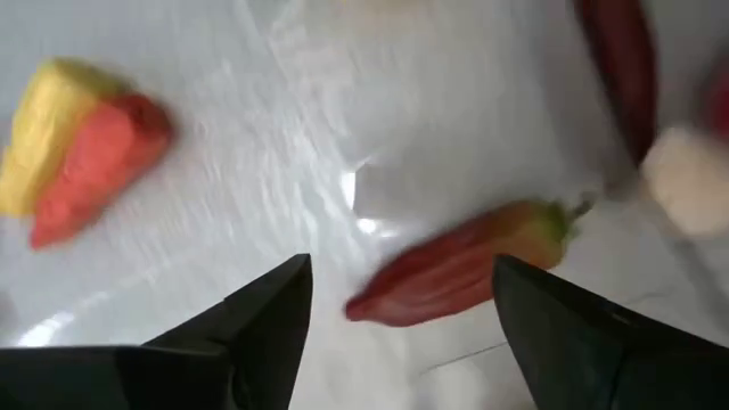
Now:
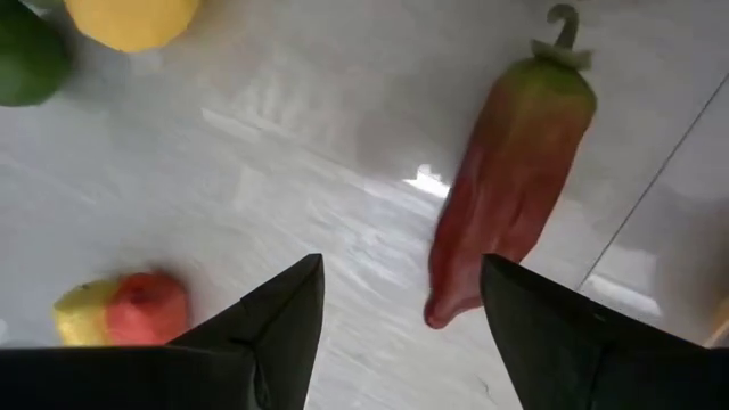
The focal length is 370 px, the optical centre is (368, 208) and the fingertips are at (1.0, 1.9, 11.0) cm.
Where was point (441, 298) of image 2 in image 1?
[364, 304]
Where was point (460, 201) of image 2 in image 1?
[437, 251]
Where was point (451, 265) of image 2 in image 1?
[391, 287]
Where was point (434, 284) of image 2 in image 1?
[368, 290]
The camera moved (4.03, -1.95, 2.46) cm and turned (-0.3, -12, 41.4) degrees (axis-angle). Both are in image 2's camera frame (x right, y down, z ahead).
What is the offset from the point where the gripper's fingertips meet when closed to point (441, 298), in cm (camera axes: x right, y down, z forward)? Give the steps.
In image 1: (364, 304)
Lens distortion: small
Without the rotation = (364, 304) rotated by (0.3, 12, -41.4) degrees = (503, 256)
Shift in x = 503 − 441 = 62 px
Pixels from centre = 503 − 368 = 135 px
Depth = (focal length × move right − pixels from centre × move ahead) / shift = (370 × 4.03 − 135 × 2.46) / 62 = (1491.1 − 332.1) / 62 = 1159 / 62 = 18.7 cm
Right of the camera = (x − centre x) × depth / focal length = (441 − 368) × 18.7 / 370 = 3.7 cm
Down from the camera = (y − centre y) × depth / focal length = (298 − 208) × 18.7 / 370 = 4.5 cm
Offset = (right, down, depth) − fingertips = (3.7, 4.5, 18.7) − (1.0, 1.9, 11.0) = (2.7, 2.6, 7.7) cm
Would the fingertips close on that exact spot? no
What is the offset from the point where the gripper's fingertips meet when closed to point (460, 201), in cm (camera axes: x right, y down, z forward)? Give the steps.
In image 1: (437, 251)
Lens distortion: small
Without the rotation = (437, 251) rotated by (0.3, 12, -41.4) degrees = (527, 164)
Shift in x = 527 − 460 = 67 px
Pixels from centre = 527 − 368 = 159 px
Depth = (focal length × move right − pixels from centre × move ahead) / shift = (370 × 4.03 − 159 × 2.46) / 67 = (1491.1 − 391.14) / 67 = 1099.96 / 67 = 16.4 cm
Right of the camera = (x − centre x) × depth / focal length = (460 − 368) × 16.4 / 370 = 4.1 cm
Down from the camera = (y − centre y) × depth / focal length = (201 − 208) × 16.4 / 370 = -0.3 cm
Offset = (right, down, depth) − fingertips = (4.1, -0.3, 16.4) − (1.0, 1.9, 11.0) = (3.1, -2.2, 5.4) cm
Would the fingertips close on that exact spot? no
